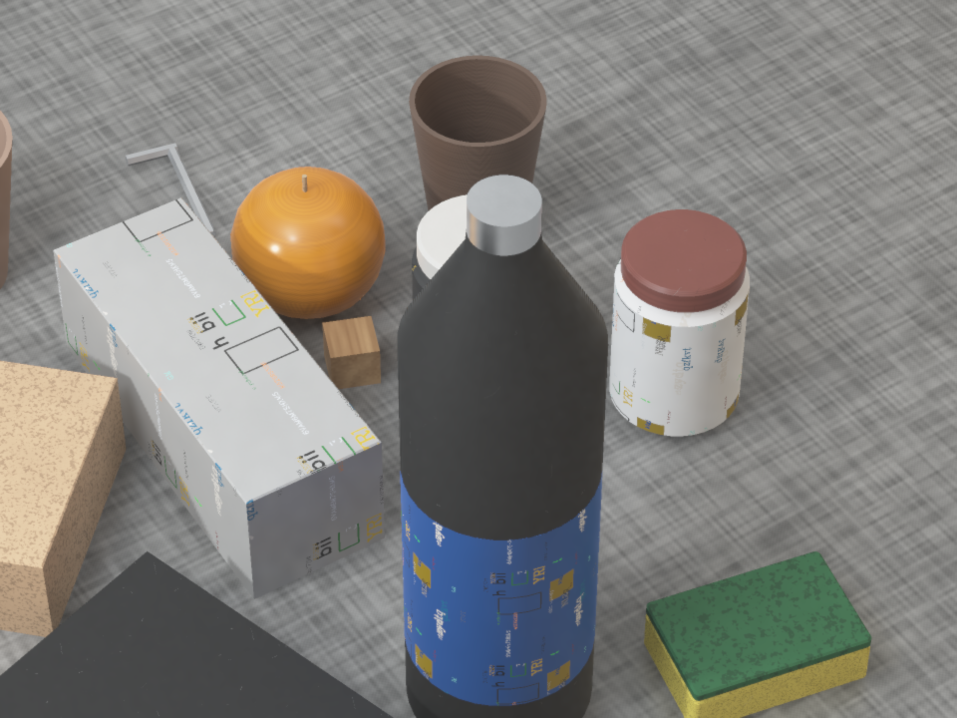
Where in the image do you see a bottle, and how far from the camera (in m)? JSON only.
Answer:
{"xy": [500, 472], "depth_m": 1.240}

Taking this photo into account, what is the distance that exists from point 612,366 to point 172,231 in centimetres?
23.4

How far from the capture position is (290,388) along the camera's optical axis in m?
1.45

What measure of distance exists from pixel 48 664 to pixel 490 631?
0.700ft

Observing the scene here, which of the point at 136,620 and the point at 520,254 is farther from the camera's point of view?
the point at 136,620

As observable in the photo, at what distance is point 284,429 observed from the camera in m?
1.43

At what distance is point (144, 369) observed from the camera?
1457 millimetres

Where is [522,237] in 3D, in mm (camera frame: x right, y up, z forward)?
(18, 48, 1186)

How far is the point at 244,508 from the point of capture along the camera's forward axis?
1401mm

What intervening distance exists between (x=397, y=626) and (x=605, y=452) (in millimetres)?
153

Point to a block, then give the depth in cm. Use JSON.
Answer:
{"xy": [352, 352], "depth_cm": 153.0}

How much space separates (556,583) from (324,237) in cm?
29.8

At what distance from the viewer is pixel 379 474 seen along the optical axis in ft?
4.72

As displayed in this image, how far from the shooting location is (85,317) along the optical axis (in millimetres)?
1512

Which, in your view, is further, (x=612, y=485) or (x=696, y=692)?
(x=612, y=485)

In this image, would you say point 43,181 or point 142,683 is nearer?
point 142,683

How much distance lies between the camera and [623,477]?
1.50m

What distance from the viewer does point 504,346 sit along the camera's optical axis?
1.21m

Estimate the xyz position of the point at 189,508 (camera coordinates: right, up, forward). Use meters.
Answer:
(-0.143, -0.074, 1.482)
